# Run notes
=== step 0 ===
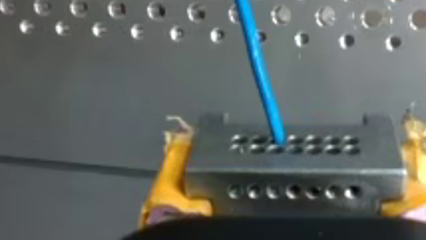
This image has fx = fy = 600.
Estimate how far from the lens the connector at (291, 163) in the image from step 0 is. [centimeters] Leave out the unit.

12

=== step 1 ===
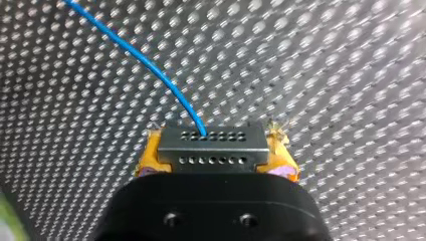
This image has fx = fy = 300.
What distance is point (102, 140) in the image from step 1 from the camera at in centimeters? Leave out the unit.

40

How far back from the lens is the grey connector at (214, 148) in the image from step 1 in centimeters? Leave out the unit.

12

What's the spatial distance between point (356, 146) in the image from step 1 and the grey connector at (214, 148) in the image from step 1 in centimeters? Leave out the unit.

24

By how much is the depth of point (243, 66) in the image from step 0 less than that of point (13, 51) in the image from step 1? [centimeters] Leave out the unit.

9

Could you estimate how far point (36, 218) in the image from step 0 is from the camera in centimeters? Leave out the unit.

34

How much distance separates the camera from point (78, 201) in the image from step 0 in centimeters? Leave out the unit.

33

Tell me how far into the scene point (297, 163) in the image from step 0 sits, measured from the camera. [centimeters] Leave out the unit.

12

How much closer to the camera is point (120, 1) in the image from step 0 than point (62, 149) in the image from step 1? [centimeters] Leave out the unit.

13

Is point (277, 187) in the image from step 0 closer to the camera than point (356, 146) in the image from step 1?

Yes

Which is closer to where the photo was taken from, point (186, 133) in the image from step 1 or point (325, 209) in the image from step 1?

point (186, 133) in the image from step 1

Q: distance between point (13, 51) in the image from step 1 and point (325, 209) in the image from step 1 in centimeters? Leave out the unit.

42

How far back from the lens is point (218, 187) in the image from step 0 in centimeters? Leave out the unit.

12

